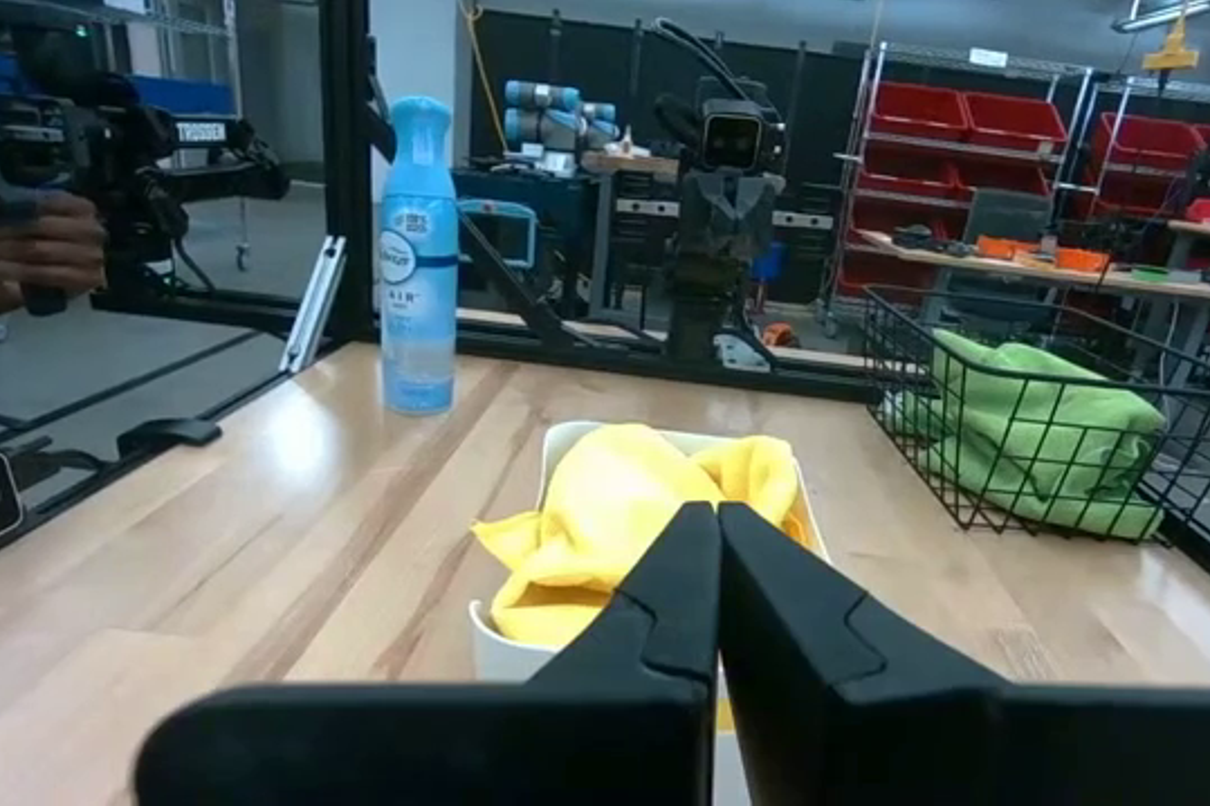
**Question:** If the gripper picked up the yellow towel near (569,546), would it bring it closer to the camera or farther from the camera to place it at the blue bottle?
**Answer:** Farther

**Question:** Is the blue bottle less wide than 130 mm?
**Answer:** Yes

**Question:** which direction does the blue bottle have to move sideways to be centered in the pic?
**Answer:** Right

